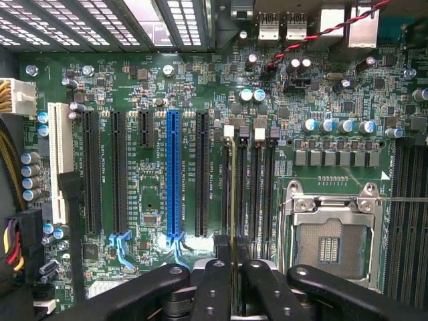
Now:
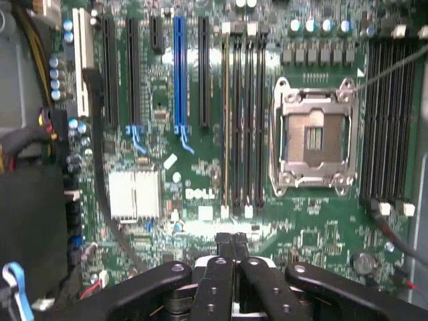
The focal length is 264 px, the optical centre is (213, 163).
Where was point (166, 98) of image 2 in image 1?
[157, 199]
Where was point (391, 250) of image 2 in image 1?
out of view
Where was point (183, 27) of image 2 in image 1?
[178, 124]
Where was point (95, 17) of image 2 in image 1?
[75, 111]
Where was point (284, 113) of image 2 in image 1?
[295, 223]
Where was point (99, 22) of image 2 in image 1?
[80, 115]
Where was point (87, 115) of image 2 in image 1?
[63, 222]
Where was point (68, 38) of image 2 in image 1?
[43, 132]
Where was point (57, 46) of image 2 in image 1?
[32, 137]
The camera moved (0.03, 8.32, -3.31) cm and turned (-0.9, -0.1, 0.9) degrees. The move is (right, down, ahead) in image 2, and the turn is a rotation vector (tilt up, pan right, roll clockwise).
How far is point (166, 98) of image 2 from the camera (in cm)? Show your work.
In image 1: (157, 199)
Lens distortion: small
Corrected for the turn = (157, 199) rotated by (0.9, 0.1, -0.9) degrees = (158, 196)
Shift in y = 196 - 98 = 98 px
Pixels from centre = 196 - 163 = 33 px
Depth = (focal length * move down - pixels from centre * move ahead) / shift = (264 * 8.32 - 33 * (-3.31)) / 98 = (2196.48 - (-109.23)) / 98 = 2305.71 / 98 = 23.5 cm
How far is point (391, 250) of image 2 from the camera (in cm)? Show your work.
In image 1: out of view, so can't triangulate
Depth by eye ≈ 24.5 cm
